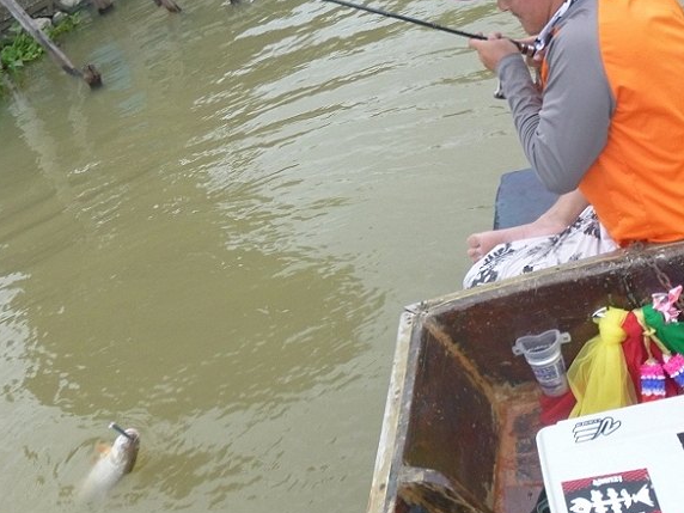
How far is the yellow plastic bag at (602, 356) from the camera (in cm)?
241.0
